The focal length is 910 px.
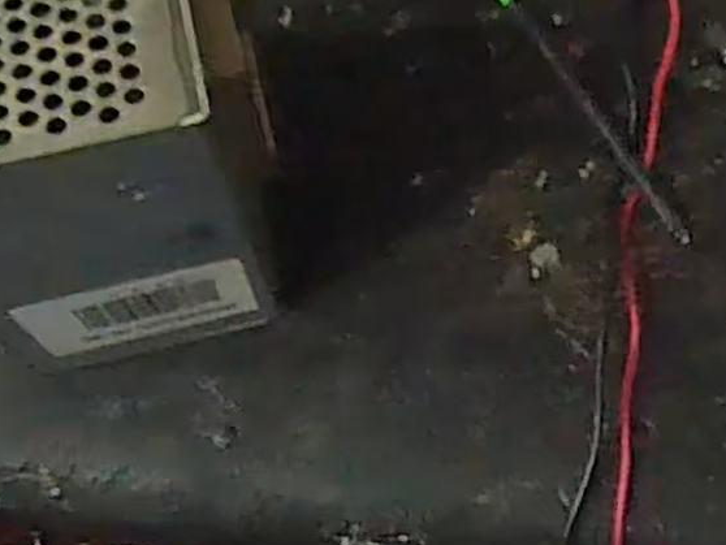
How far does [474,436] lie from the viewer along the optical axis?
264mm

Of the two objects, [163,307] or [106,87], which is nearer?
[106,87]

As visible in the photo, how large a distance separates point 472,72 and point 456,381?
112 mm

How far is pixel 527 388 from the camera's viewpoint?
26.7 cm

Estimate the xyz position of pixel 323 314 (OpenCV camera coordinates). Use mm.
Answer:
(-11, 13, 281)

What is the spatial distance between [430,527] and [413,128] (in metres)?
0.13

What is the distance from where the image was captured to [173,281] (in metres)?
0.25

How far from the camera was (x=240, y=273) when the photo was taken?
254mm

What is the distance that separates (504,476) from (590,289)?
0.06 metres

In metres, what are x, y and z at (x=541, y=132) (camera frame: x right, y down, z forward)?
(0.061, -0.047, 0.303)

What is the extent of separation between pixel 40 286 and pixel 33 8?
0.07 metres

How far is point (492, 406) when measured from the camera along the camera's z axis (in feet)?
0.87

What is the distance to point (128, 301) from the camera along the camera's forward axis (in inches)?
9.85

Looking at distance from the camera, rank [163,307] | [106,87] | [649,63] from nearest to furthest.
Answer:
1. [106,87]
2. [163,307]
3. [649,63]

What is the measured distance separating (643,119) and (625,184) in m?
0.03

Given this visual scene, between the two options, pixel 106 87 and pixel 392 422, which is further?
pixel 392 422

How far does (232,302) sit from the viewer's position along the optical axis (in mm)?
263

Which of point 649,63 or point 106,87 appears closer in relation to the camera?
point 106,87

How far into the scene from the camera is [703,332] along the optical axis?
0.885ft

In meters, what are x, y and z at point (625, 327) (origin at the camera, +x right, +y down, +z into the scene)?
(0.079, 0.016, 0.267)

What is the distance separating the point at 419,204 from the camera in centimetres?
29.4

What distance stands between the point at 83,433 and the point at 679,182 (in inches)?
7.93

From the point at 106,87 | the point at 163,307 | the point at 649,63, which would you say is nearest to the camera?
the point at 106,87
